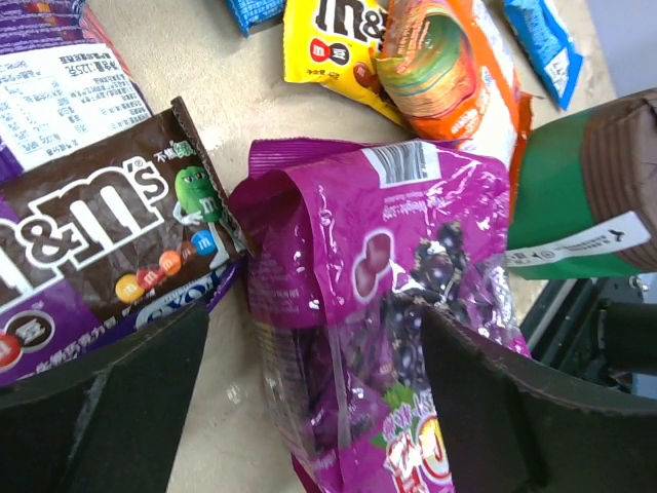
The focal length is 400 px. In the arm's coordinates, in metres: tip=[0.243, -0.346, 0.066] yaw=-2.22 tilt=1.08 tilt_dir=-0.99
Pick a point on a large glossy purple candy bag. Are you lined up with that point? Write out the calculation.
Large glossy purple candy bag: at (411, 309)
Spot straight below the gripper: (312, 315)
Error right in the image ~ 0.055 m
Error up in the image ~ 0.003 m
Image right, in the arm's axes = (cos(yaw), sin(yaw)) = (cos(-2.22), sin(-2.22)) = (-0.605, -0.797)
Image up, in the arm's axes = (-sin(yaw), cos(yaw)) = (0.797, -0.605)
Move = error right * image right + error up * image up = 0.055 * (-0.605, -0.797) + 0.003 * (0.797, -0.605) = (-0.031, -0.046) m
Target = tip + move = (0.243, -0.346) + (-0.031, -0.046) = (0.212, -0.392) m
Length of the move = sqrt((-0.031)**2 + (-0.046)**2) = 0.055 m
Lined up (within 0.02 m)? 0.055 >= 0.02, so no
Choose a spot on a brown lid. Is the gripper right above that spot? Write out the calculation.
Brown lid: at (623, 164)
Spot straight below the gripper: (312, 315)
Error right in the image ~ 0.169 m
Error up in the image ~ 0.080 m
Image right, in the arm's axes = (cos(yaw), sin(yaw)) = (cos(-2.22), sin(-2.22)) = (-0.605, -0.797)
Image up, in the arm's axes = (-sin(yaw), cos(yaw)) = (0.797, -0.605)
Move = error right * image right + error up * image up = 0.169 * (-0.605, -0.797) + 0.080 * (0.797, -0.605) = (-0.038, -0.183) m
Target = tip + move = (0.243, -0.346) + (-0.038, -0.183) = (0.205, -0.529) m
Length of the move = sqrt((-0.038)**2 + (-0.183)**2) = 0.187 m
Lined up (within 0.02 m)? 0.187 >= 0.02, so no
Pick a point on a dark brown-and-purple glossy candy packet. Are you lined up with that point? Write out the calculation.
Dark brown-and-purple glossy candy packet: at (104, 216)
Spot straight below the gripper: (312, 315)
Error right in the image ~ -0.069 m
Error up in the image ~ 0.032 m
Image right, in the arm's axes = (cos(yaw), sin(yaw)) = (cos(-2.22), sin(-2.22)) = (-0.605, -0.797)
Image up, in the arm's axes = (-sin(yaw), cos(yaw)) = (0.797, -0.605)
Move = error right * image right + error up * image up = -0.069 * (-0.605, -0.797) + 0.032 * (0.797, -0.605) = (0.067, 0.036) m
Target = tip + move = (0.243, -0.346) + (0.067, 0.036) = (0.310, -0.310) m
Length of the move = sqrt(0.067**2 + 0.036**2) = 0.076 m
Lined up (within 0.02 m)? 0.076 >= 0.02, so no
